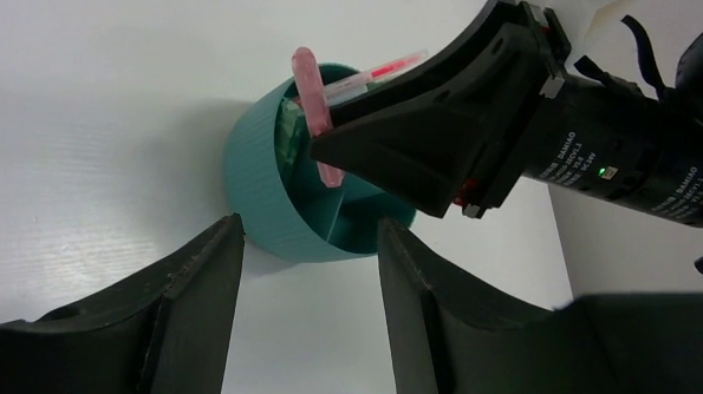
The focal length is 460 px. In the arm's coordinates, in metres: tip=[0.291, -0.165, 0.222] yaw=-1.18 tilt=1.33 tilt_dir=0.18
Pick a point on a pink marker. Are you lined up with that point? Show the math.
Pink marker: pixel (307, 77)
Where the gripper would land, going straight down: (109, 293)
Error right in the image ≈ 0.037 m
Error up in the image ≈ 0.097 m
Image right, in the arm's axes = (cos(yaw), sin(yaw)) = (cos(-1.18), sin(-1.18)) = (0.381, -0.925)
Image up, in the arm's axes = (-sin(yaw), cos(yaw)) = (0.925, 0.381)
Move = error right × image right + error up × image up = 0.037 × (0.381, -0.925) + 0.097 × (0.925, 0.381) = (0.104, 0.003) m
Target = tip + move = (0.291, -0.165) + (0.104, 0.003) = (0.395, -0.162) m
Length of the move = √(0.104² + 0.003²) = 0.104 m
Lined up (within 0.02 m)? 0.104 ≥ 0.02, so no
